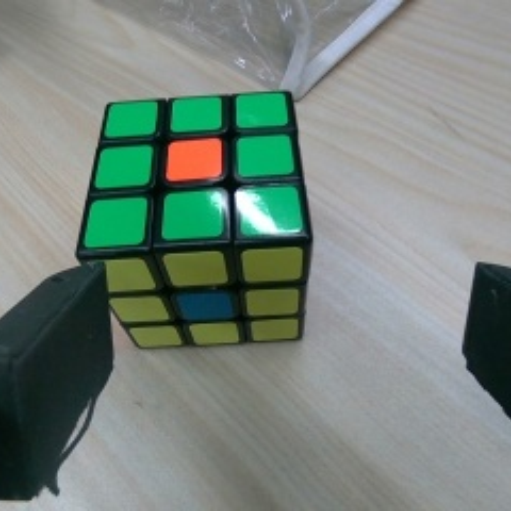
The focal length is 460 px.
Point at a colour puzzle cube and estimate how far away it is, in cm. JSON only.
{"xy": [196, 226], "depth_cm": 11.1}
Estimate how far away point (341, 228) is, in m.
0.18
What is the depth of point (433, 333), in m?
0.15
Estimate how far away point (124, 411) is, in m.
0.14
